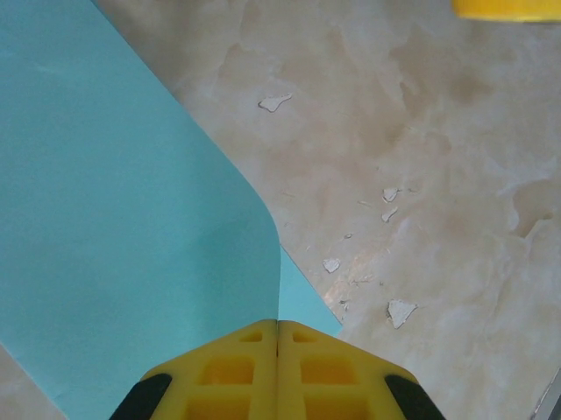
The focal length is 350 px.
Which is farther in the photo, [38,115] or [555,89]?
[555,89]

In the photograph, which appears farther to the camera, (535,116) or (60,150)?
(535,116)

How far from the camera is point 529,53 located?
216mm

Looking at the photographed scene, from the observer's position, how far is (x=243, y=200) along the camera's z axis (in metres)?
0.147

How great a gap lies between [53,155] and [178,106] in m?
0.051

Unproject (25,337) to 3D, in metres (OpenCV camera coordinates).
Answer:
(-0.086, 0.043, 0.118)

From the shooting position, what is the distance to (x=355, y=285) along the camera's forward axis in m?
0.161

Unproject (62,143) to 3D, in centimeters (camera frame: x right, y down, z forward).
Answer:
(-8.0, -2.6, 12.9)

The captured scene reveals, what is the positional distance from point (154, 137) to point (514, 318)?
0.208 meters

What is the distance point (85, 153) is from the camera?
0.131 metres

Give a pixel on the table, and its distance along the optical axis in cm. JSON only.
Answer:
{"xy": [438, 219], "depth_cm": 18.0}

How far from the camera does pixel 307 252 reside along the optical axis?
155 millimetres

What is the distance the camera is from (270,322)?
8.9 cm

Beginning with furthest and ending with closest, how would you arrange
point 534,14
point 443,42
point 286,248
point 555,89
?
point 555,89 > point 443,42 > point 286,248 > point 534,14

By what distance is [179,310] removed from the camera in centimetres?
13.5

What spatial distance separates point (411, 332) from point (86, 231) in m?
0.152

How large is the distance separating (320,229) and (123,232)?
0.083 meters

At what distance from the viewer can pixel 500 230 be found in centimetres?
19.3
